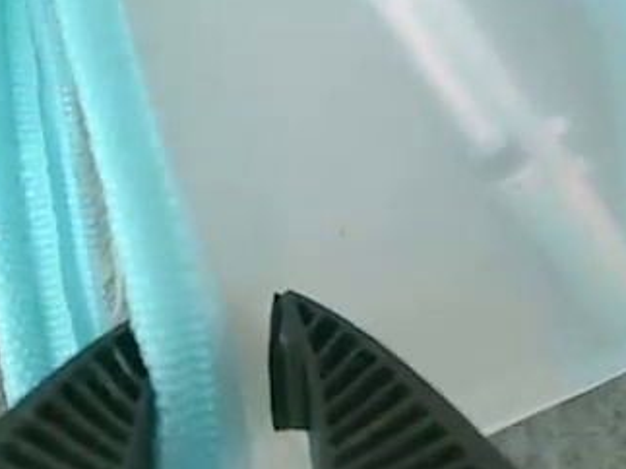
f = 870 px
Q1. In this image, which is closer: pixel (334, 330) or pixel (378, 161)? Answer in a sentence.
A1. Pixel (334, 330) is closer to the camera.

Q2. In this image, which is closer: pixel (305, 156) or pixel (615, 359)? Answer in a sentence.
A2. Pixel (305, 156) is closer to the camera.

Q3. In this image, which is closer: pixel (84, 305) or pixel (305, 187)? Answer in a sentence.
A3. Pixel (84, 305) is closer to the camera.

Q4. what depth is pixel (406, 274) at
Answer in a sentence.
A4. The depth is 207 millimeters.

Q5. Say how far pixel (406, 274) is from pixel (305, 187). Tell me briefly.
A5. About 40 millimeters apart.

